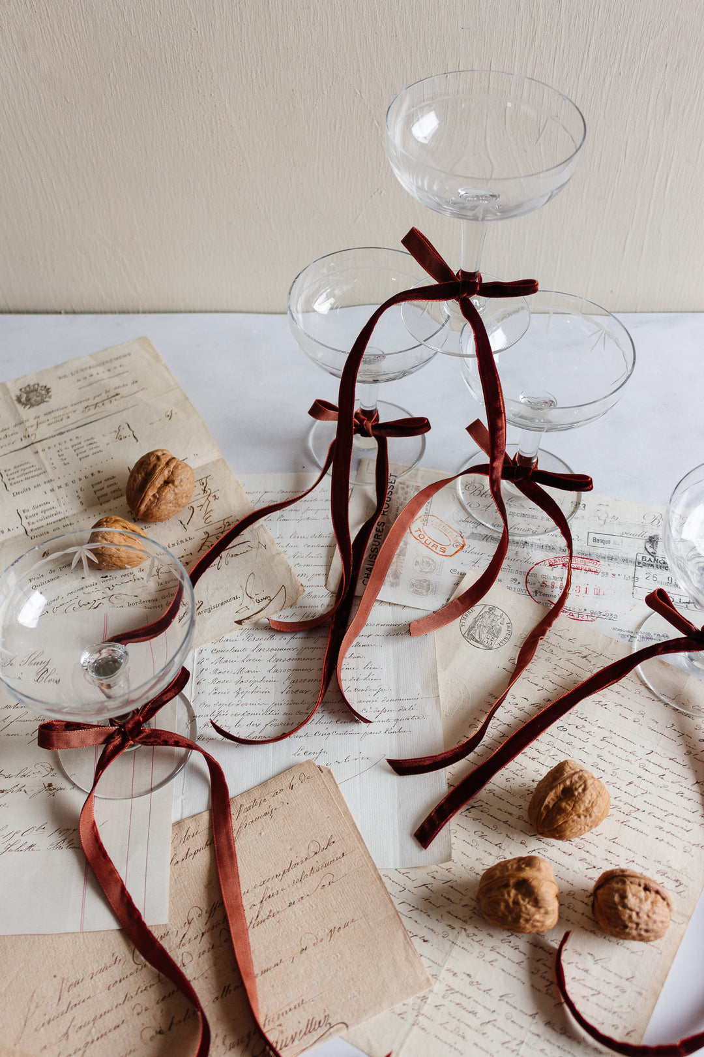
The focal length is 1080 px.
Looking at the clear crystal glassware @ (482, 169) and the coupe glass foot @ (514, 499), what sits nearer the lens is the clear crystal glassware.
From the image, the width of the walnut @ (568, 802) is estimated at 0.034 metres.
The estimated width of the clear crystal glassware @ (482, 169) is 0.084 metres.
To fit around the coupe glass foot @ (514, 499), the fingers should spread 0.066 metres.
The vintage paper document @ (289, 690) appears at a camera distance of 0.511 metres.
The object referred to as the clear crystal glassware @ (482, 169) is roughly 0.133 metres long.
